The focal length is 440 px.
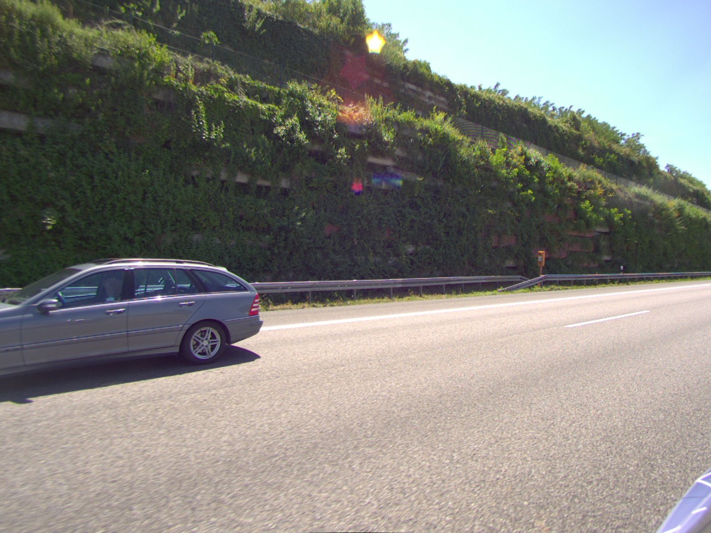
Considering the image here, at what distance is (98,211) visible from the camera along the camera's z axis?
13308mm

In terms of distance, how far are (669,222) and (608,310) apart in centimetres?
4801

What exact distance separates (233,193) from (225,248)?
2034mm

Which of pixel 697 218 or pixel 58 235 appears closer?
pixel 58 235

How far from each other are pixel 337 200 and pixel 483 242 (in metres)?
10.3

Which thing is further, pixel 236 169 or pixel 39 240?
pixel 236 169

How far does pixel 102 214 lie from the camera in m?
13.3

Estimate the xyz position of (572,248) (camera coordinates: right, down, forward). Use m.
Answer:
(16.74, -1.36, 33.94)

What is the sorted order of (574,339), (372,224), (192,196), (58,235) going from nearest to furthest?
1. (574,339)
2. (58,235)
3. (192,196)
4. (372,224)

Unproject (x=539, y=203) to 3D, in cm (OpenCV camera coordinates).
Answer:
(1287, -424, 3082)

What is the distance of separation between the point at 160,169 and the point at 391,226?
1065 cm

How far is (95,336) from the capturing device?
5.36m

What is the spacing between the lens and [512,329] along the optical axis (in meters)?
9.54

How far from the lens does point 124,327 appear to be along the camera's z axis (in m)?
5.56

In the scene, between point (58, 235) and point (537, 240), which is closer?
point (58, 235)

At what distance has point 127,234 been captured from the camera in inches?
524

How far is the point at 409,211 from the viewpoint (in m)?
21.8

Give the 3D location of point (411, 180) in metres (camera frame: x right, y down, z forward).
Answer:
(2.87, -4.25, 22.54)

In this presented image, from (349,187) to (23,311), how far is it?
51.8 feet

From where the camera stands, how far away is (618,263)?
130ft

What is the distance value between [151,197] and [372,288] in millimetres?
9559

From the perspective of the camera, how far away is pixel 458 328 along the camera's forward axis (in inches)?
379

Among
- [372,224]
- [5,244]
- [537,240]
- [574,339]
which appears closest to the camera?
[574,339]
